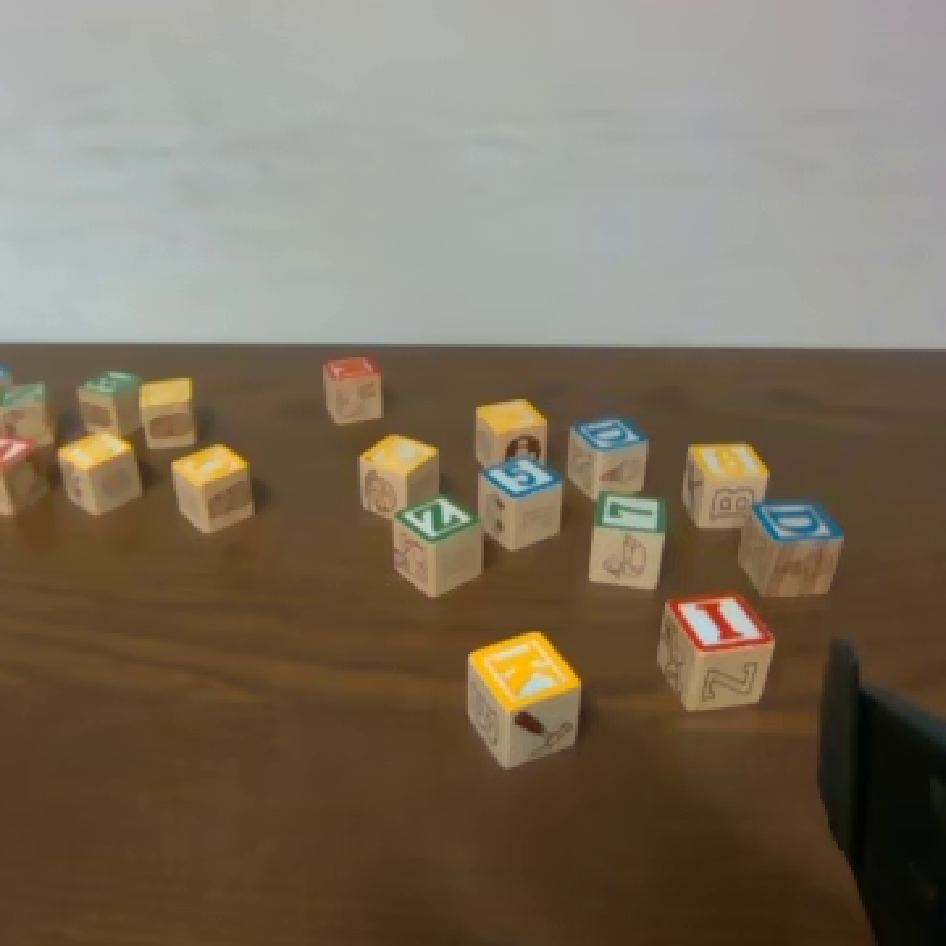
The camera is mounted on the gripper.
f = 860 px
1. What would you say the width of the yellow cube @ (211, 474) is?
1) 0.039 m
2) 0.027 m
1
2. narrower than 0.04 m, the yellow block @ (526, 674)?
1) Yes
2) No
1
